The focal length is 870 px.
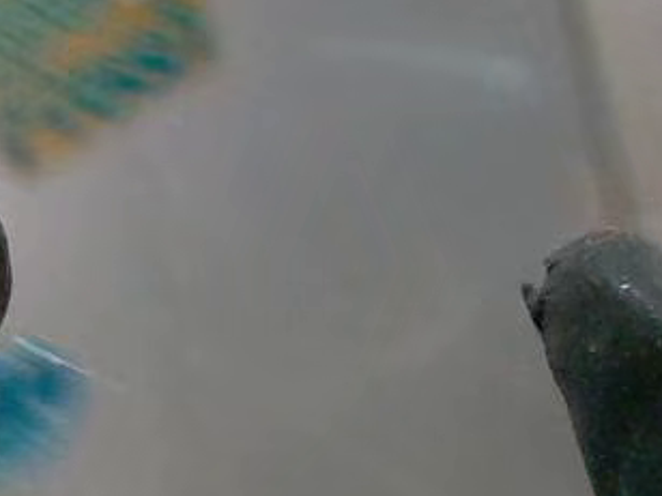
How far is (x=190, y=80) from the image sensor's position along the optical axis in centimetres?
36.9

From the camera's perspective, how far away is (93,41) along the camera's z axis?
1.110ft

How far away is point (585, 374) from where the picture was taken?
3.60 inches

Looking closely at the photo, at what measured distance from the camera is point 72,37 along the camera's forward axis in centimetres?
33.2

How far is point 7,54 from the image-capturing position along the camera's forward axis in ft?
1.043

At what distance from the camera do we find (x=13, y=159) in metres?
0.327

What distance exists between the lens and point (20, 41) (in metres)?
0.320

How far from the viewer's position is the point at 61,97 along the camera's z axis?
33.4 cm

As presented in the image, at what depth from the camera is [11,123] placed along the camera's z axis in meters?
0.324
